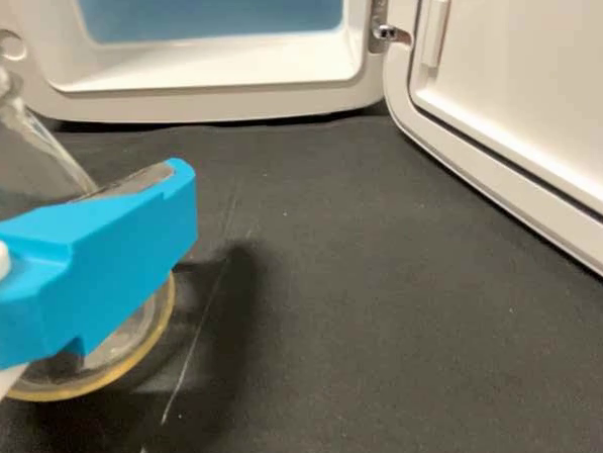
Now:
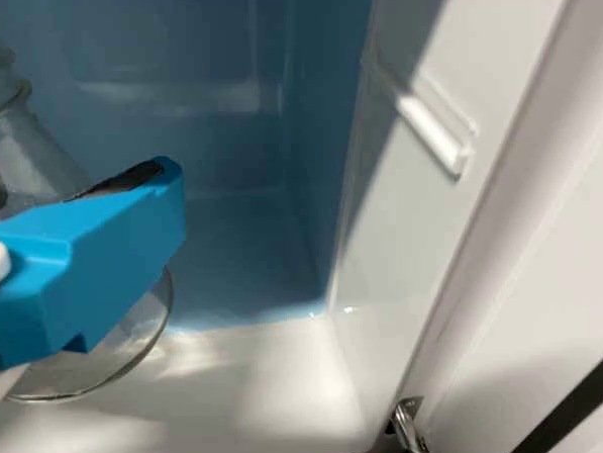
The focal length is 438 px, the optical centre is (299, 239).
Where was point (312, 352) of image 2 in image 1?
[318, 54]
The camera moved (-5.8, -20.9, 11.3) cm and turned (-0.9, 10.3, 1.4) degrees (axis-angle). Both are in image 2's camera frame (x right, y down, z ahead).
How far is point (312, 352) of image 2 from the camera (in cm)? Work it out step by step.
In image 1: (318, 54)
Lens distortion: small
With the camera's turn undone = (318, 54) rotated by (0.9, -10.3, -1.4) degrees = (234, 45)
Shift in y = 45 − 352 = -307 px
Pixels from centre = 45 − 239 = -194 px
Depth = (focal length × move down − pixels from centre × move ahead) / shift = (438 × (-20.9) − (-194) × 11.3) / (-307) = (-9154.2 − (-2192.2)) / (-307) = -6962 / (-307) = 22.7 cm
